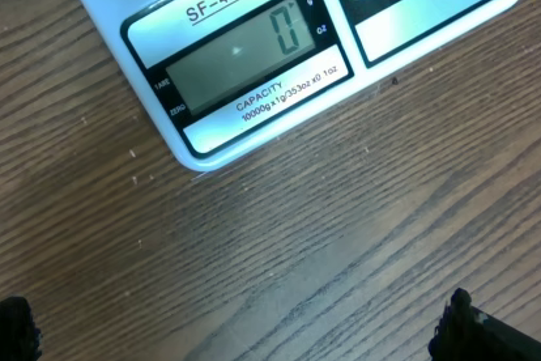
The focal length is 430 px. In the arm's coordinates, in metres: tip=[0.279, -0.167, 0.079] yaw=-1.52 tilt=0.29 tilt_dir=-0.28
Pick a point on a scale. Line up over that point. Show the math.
Scale: pixel (256, 25)
Going straight down, the gripper lands at: (222, 213)
Offset right in the picture ≈ 0.011 m
Offset up in the picture ≈ 0.074 m
Picture right, in the arm's axes = (cos(yaw), sin(yaw)) = (cos(-1.52), sin(-1.52)) = (0.051, -0.999)
Picture up, in the arm's axes = (-sin(yaw), cos(yaw)) = (0.999, 0.051)
Move = offset right · picture right + offset up · picture up = 0.011 · (0.051, -0.999) + 0.074 · (0.999, 0.051) = (0.074, -0.007) m
Goal = tip + move = (0.279, -0.167) + (0.074, -0.007) = (0.353, -0.174) m
Distance to move = √(0.074² + (-0.007)²) = 0.074 m
Lined up already (within 0.02 m)? 0.074 ≥ 0.02, so no
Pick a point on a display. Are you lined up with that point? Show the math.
Display: pixel (233, 62)
Going straight down, the gripper lands at: (222, 213)
Offset right in the picture ≈ 0.002 m
Offset up in the picture ≈ 0.061 m
Picture right, in the arm's axes = (cos(yaw), sin(yaw)) = (cos(-1.52), sin(-1.52)) = (0.051, -0.999)
Picture up, in the arm's axes = (-sin(yaw), cos(yaw)) = (0.999, 0.051)
Move = offset right · picture right + offset up · picture up = 0.002 · (0.051, -0.999) + 0.061 · (0.999, 0.051) = (0.061, 0.001) m
Goal = tip + move = (0.279, -0.167) + (0.061, 0.001) = (0.340, -0.166) m
Distance to move = √(0.061² + 0.001²) = 0.061 m
Lined up (within 0.02 m)? 0.061 ≥ 0.02, so no
